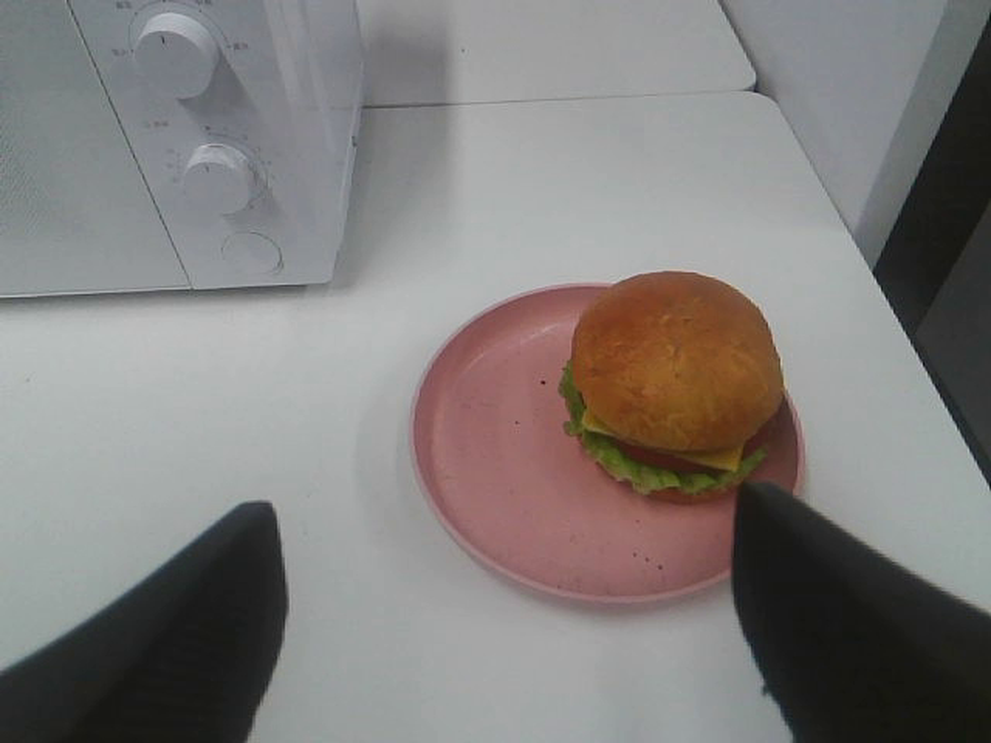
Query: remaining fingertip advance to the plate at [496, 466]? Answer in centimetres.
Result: 24.7 cm
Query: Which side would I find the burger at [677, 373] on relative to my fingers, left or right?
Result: Right
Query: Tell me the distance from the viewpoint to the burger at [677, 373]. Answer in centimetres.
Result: 32.3 cm
